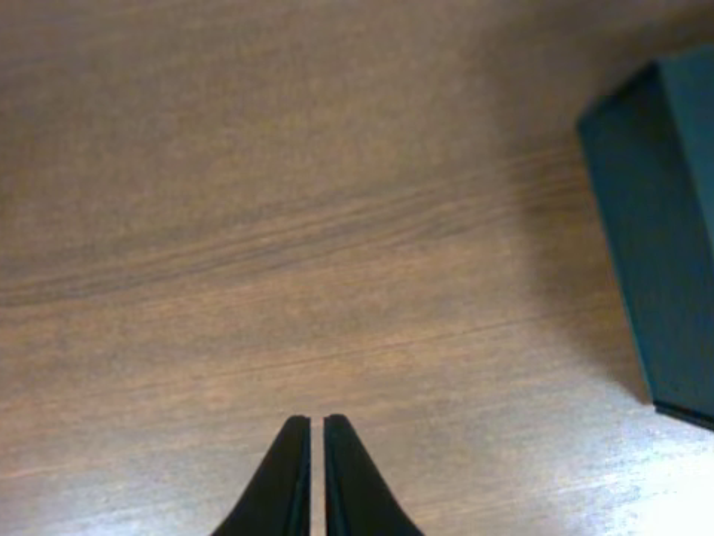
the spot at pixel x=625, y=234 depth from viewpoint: 294 mm
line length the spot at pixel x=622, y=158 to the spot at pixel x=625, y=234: 45 mm
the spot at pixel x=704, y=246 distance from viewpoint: 233 mm
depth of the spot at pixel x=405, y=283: 309 mm
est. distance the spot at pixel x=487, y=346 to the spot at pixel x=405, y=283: 64 mm
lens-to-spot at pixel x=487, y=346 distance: 307 mm
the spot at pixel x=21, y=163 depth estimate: 312 mm
